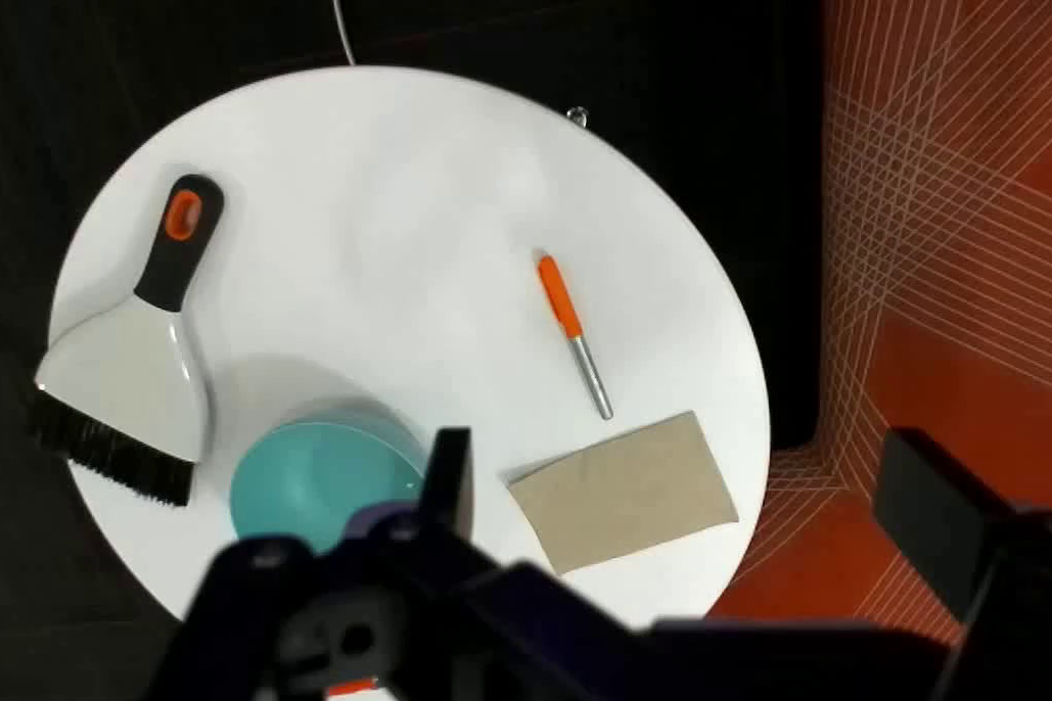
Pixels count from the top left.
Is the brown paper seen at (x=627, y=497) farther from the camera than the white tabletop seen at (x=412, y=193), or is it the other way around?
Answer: the brown paper
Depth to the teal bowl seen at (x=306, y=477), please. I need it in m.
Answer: Somewhere near 0.641 m.
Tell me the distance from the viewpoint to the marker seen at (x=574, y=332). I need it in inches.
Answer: About 22.5 in from the camera.
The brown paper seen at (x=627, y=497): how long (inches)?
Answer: Around 6.5 in long.
